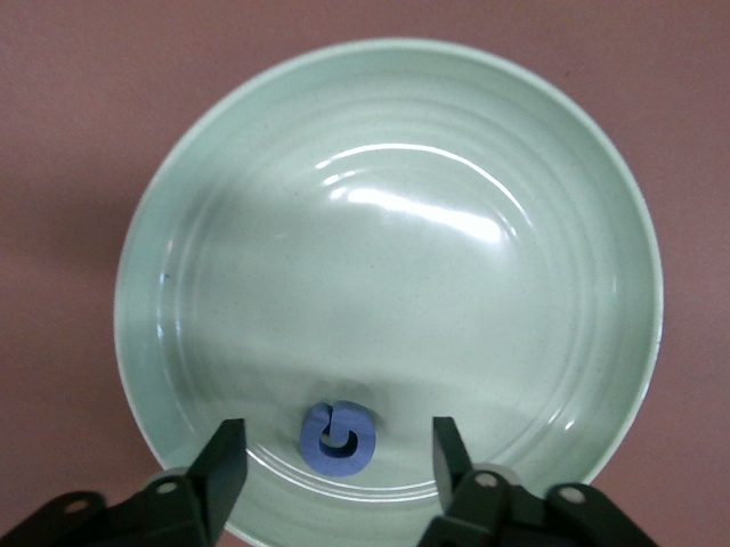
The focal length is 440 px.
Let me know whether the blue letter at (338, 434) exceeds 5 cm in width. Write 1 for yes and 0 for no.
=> 0
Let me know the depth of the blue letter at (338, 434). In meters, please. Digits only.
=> 0.178
